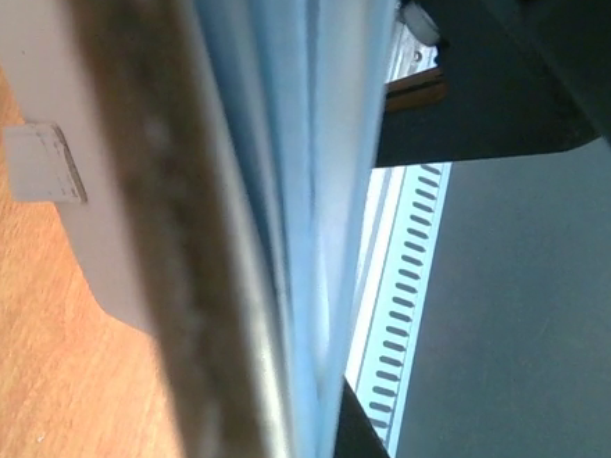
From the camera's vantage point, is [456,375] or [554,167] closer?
[456,375]

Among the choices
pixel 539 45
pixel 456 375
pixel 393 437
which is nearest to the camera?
pixel 539 45

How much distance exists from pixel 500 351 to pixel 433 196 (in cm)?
13.4

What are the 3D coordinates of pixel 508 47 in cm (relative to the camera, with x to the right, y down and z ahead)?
(2.4, -2.2, 6.5)

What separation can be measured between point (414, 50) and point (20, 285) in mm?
335

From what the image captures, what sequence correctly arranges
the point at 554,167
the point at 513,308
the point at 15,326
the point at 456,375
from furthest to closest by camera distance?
the point at 554,167, the point at 513,308, the point at 456,375, the point at 15,326

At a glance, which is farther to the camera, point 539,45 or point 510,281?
point 510,281

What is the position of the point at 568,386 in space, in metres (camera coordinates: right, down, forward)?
(0.217, 0.130, 0.457)

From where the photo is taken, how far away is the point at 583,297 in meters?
0.479

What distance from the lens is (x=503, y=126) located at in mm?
73

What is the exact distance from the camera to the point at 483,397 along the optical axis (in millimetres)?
425

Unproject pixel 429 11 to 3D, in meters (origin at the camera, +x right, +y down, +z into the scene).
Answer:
(0.016, -0.028, 0.069)

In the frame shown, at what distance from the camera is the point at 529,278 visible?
0.460 metres

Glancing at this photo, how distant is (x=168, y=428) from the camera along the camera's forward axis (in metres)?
0.337

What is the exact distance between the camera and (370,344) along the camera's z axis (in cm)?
39.5

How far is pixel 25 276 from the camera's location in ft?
1.046

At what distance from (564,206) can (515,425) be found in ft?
0.636

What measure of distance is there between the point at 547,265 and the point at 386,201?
0.162 metres

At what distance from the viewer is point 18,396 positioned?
30.8 centimetres

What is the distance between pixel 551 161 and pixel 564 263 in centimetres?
9.1

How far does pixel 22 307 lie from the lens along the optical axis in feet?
1.036

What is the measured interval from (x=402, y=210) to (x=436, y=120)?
347 mm
